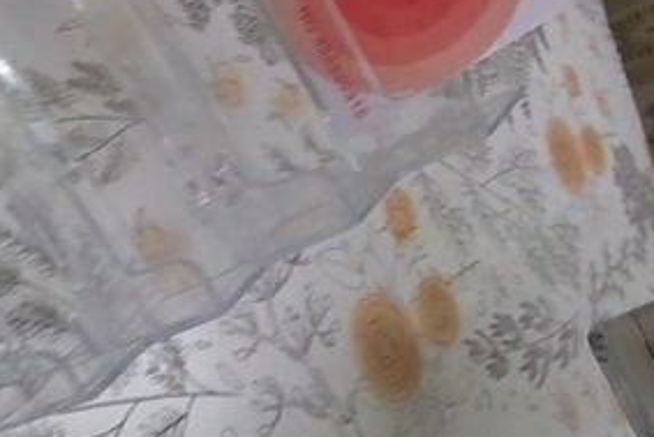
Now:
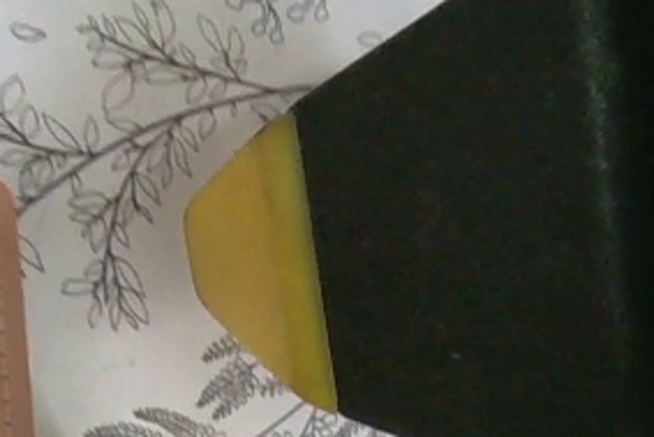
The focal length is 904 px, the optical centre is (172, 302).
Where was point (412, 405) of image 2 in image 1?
moved
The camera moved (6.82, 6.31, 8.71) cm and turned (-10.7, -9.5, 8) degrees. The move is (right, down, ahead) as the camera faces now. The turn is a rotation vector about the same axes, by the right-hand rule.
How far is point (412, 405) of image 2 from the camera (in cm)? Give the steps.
Match in image 1: it moved, so can't triangulate
Depth ≈ 9.9 cm
